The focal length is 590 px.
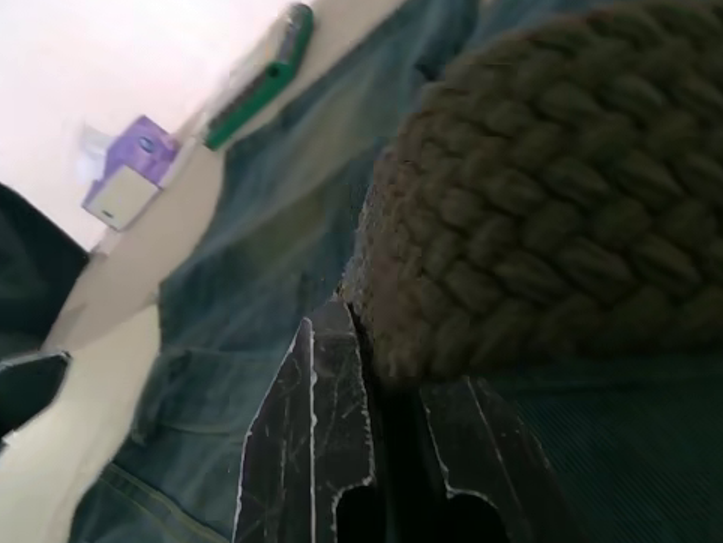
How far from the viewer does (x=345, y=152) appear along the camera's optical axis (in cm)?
34.5

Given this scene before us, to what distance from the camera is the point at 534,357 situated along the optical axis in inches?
2.54

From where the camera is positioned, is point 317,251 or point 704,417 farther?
point 317,251

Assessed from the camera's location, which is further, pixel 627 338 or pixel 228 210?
pixel 228 210

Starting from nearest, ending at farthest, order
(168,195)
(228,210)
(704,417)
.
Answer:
(704,417) → (228,210) → (168,195)

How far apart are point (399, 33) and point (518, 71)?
347mm

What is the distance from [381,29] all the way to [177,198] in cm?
33.0

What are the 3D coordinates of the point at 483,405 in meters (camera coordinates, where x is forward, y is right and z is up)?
(0.069, 0.014, -0.016)

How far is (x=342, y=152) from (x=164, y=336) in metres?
0.186

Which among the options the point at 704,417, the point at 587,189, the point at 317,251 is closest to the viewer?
the point at 587,189

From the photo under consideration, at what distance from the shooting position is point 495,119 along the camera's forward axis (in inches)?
2.50

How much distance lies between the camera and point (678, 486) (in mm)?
112

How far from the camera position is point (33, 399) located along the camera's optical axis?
0.260 m

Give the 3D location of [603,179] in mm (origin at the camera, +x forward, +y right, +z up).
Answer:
(62, 25, 9)

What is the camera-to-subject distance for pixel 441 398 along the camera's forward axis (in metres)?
0.069

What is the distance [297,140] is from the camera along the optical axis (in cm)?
43.2

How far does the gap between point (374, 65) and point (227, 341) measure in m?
0.204

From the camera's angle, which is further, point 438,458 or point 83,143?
point 83,143

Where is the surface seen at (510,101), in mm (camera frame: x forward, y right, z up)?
(63, 16, 18)

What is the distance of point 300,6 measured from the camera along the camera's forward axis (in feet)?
2.003

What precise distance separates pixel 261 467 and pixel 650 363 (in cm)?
8.7

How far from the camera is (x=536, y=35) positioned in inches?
2.54
